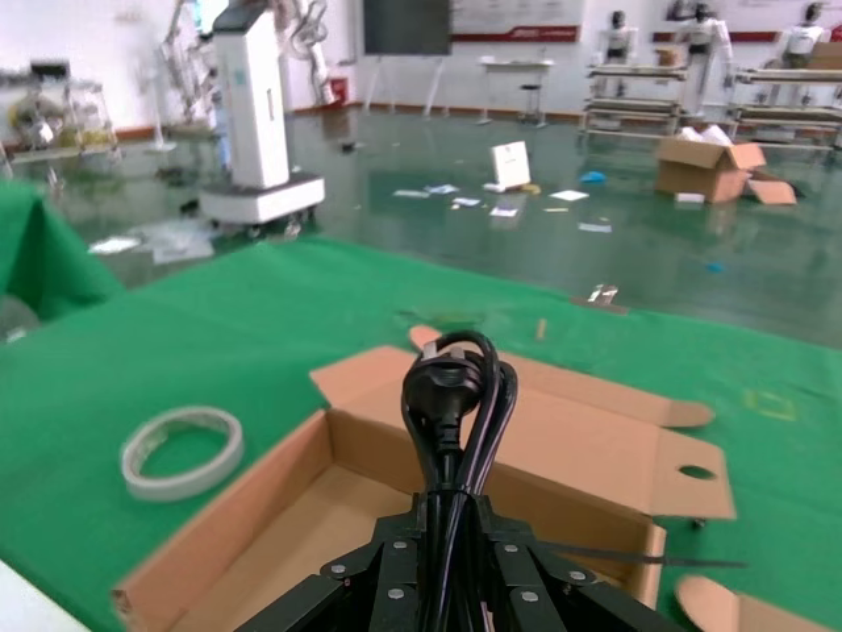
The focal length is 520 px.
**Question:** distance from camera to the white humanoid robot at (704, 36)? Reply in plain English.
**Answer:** The camera is 573.8 cm from the white humanoid robot at (704, 36).

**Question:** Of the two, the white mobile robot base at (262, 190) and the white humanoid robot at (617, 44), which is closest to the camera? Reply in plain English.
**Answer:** It looks like the white mobile robot base is nearer.

